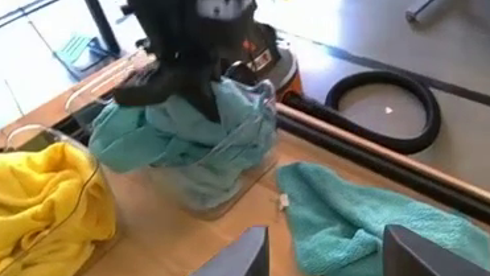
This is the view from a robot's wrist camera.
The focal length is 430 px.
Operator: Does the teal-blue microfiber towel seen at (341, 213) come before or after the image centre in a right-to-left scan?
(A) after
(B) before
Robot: (B) before
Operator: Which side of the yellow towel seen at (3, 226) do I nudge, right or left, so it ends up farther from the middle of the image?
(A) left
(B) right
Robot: (B) right
